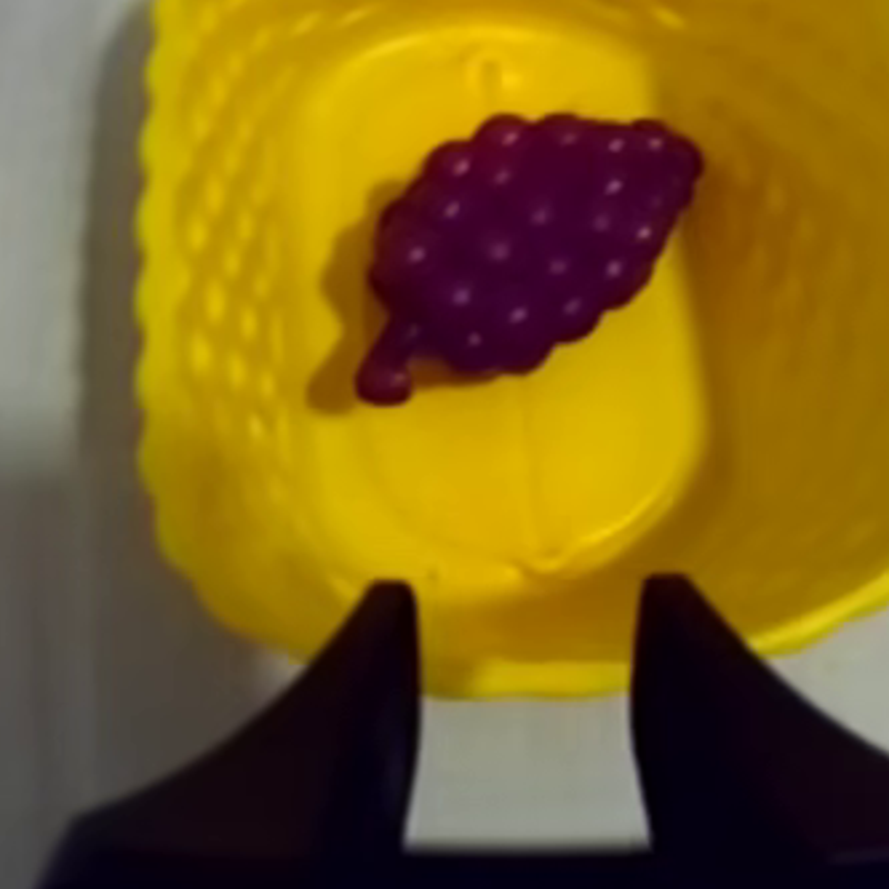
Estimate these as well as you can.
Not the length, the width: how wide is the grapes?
Around 71 mm.
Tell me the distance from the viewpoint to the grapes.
Around 279 mm.
